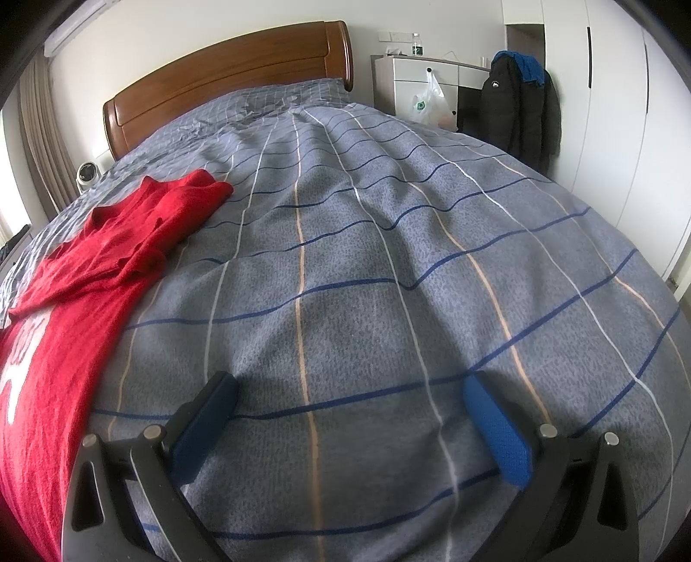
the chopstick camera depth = chopstick not visible
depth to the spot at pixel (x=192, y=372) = 99mm
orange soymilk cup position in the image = no orange soymilk cup visible
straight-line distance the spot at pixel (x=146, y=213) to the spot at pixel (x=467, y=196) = 319mm
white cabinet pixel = (x=401, y=73)
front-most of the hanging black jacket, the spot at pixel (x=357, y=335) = the spot at pixel (x=357, y=335)
